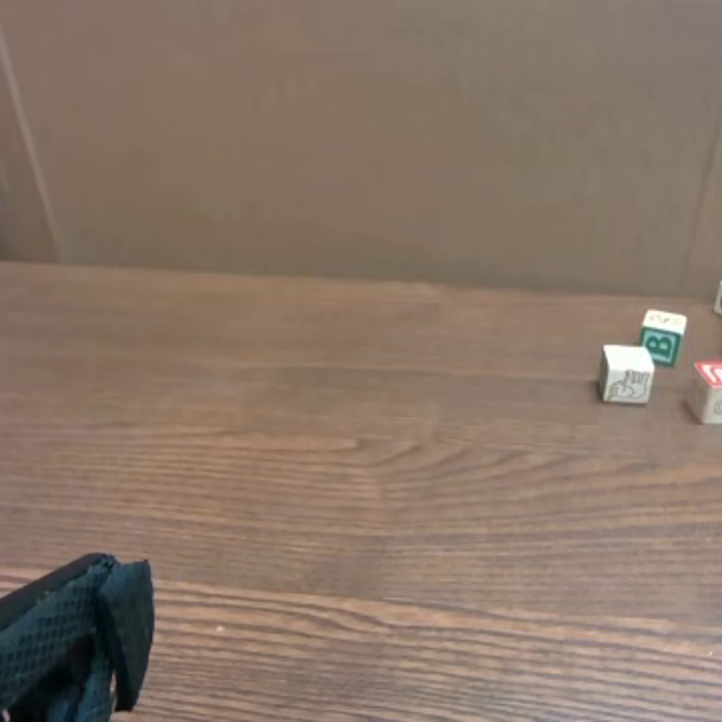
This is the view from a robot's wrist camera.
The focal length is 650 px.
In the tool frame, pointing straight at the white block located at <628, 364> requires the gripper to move down.
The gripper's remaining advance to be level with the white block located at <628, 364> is 31.6 centimetres.
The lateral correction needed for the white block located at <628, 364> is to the right.
